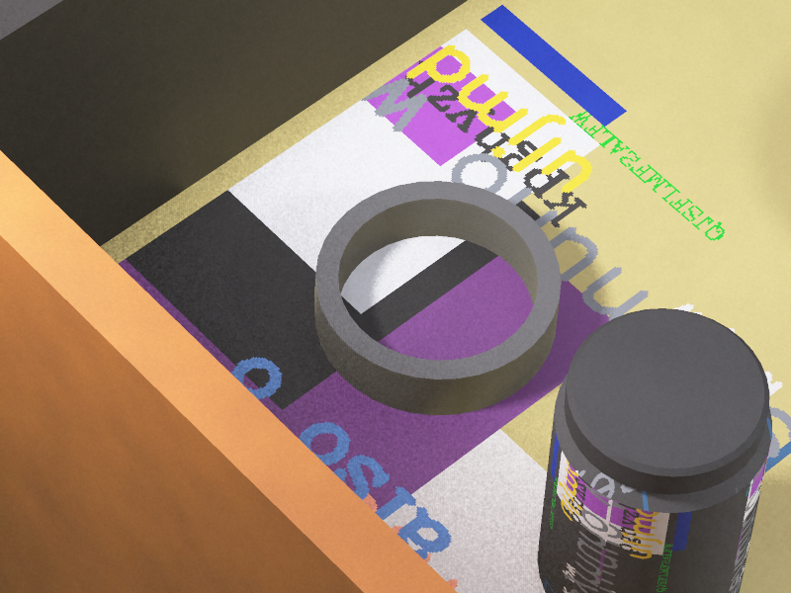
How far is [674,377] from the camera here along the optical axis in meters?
1.19

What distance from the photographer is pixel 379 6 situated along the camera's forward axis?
1.40 m

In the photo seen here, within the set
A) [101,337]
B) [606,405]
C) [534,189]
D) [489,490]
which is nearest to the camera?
[101,337]

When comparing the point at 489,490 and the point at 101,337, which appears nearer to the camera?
the point at 101,337

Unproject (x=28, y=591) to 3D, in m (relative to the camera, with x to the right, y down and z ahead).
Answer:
(-0.129, 0.104, 1.234)

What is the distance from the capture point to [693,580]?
122.6 centimetres

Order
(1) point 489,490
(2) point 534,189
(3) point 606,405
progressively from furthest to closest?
1. (2) point 534,189
2. (1) point 489,490
3. (3) point 606,405

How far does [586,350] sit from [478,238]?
178mm

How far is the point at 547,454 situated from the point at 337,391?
8.3 cm

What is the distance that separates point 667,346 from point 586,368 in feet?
0.10

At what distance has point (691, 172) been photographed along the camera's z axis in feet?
4.58

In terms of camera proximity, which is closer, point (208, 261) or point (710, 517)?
point (710, 517)

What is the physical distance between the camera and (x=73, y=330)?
3.455ft

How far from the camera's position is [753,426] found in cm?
118.3

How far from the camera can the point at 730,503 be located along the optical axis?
3.917 ft

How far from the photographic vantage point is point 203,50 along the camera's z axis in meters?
1.33

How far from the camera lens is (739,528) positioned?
1.22 m

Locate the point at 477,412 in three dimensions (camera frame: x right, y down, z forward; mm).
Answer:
(31, 44, 1327)

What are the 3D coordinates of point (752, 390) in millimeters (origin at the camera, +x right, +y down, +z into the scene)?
(121, 32, 1191)

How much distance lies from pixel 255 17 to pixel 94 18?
0.10m

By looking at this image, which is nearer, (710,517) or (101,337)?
(101,337)

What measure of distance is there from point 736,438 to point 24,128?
288mm

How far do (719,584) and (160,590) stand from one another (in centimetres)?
22.3
